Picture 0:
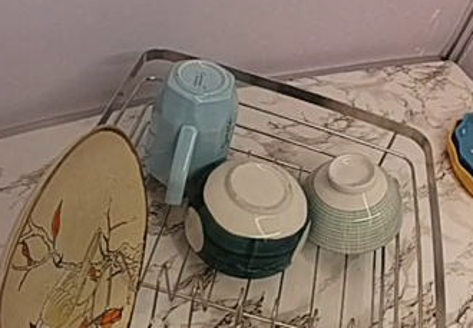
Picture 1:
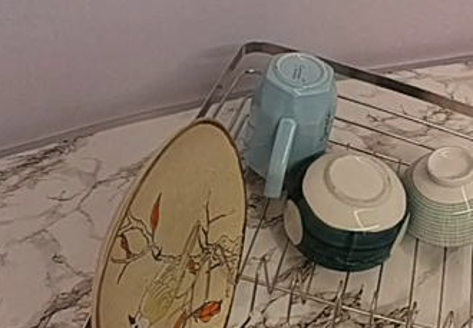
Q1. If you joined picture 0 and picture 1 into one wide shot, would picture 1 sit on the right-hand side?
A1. no

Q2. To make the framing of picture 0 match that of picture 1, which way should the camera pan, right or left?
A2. left

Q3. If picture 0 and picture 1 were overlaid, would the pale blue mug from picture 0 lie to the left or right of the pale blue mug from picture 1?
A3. left

